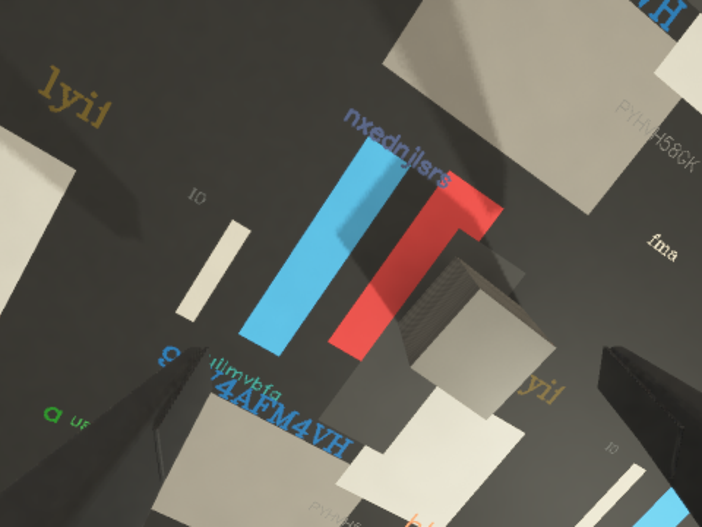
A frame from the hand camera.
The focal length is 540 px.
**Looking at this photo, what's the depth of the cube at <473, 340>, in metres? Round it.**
Approx. 0.13 m

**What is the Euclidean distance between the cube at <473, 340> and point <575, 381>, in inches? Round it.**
Approx. 2 in

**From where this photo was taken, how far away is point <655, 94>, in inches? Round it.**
Approx. 6 in

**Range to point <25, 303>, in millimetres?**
Approx. 155 mm

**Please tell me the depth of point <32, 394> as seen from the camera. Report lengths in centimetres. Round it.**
Approx. 16 cm

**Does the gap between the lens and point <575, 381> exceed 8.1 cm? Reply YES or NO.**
YES

